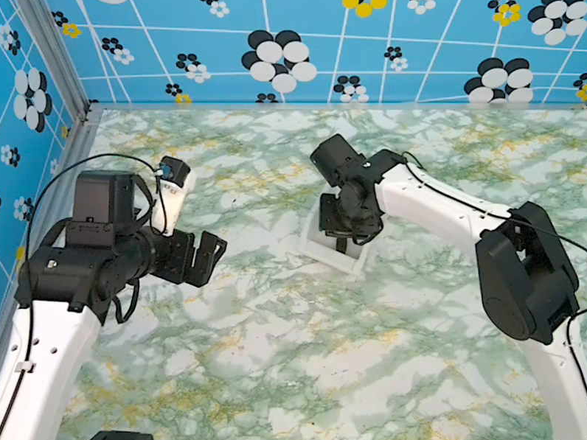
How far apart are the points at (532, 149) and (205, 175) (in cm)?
68.8
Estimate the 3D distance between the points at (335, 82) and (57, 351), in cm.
87.6
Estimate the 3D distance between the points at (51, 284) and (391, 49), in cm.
85.5
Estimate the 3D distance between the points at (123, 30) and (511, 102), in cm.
87.0
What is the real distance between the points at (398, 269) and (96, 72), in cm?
76.6
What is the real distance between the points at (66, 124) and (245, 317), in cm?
64.0
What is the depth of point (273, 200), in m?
1.070
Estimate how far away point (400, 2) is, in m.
1.069
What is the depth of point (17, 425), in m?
0.421
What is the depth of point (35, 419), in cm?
42.6
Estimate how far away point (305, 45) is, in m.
1.148
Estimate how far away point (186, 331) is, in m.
0.907
